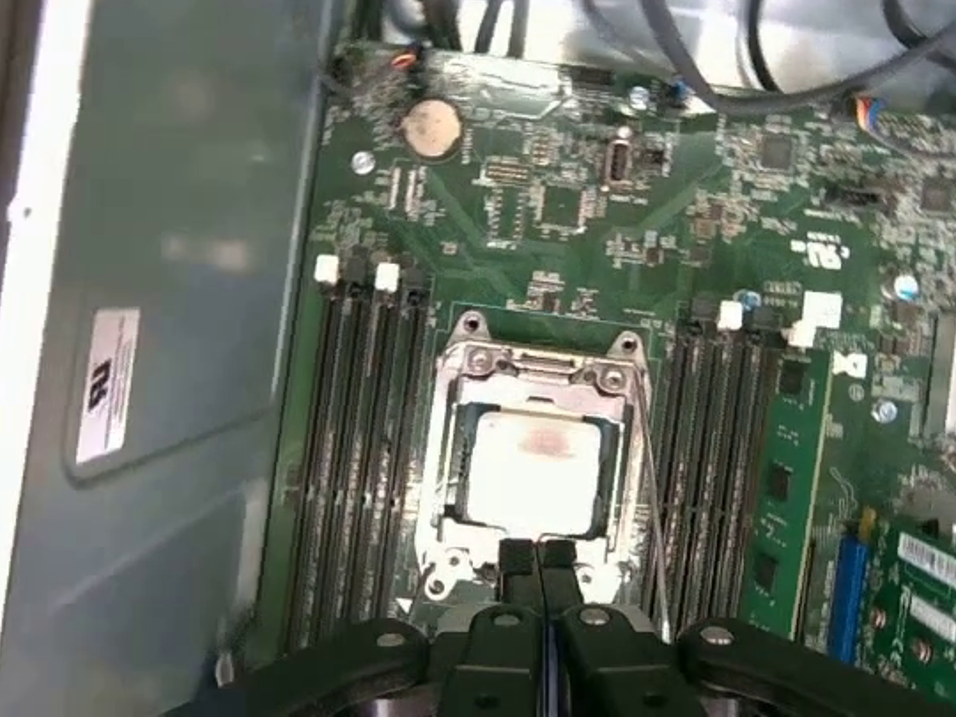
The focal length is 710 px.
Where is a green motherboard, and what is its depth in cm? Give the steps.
Location: (790, 269)
Endpoints: (659, 623), (695, 107)
Size in the image = √((695 - 659)² + (623 - 107)²) = 517 px
True size ≈ 18.2 cm
Depth = focal length × true size / size in the image = 710 × 18.2 / 517 = 25.0 cm
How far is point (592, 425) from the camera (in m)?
0.241
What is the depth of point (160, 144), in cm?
15.0
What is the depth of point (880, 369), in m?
0.247
